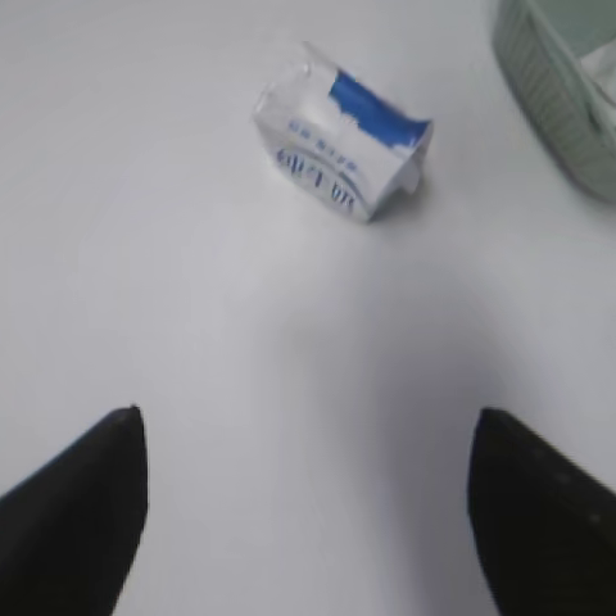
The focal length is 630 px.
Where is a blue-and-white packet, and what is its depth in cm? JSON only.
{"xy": [342, 132], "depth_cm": 24.7}
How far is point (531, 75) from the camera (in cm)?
28.2
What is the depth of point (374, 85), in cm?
34.8
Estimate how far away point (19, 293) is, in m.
0.357
